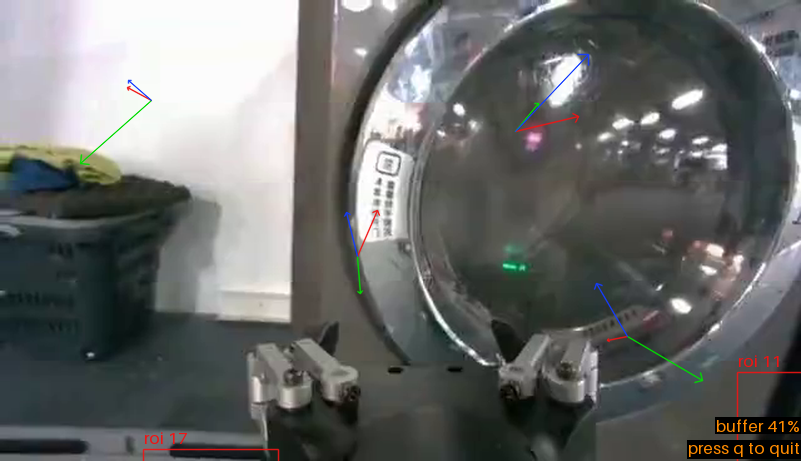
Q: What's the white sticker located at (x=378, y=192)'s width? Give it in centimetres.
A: The true width of the white sticker located at (x=378, y=192) is 5.4 centimeters.
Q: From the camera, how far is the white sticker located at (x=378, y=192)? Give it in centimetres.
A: The camera is separated from the white sticker located at (x=378, y=192) by 43.7 centimeters.
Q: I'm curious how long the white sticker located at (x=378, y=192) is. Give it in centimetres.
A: Taking its longest dimension, the white sticker located at (x=378, y=192) measures about 10.2 centimeters.
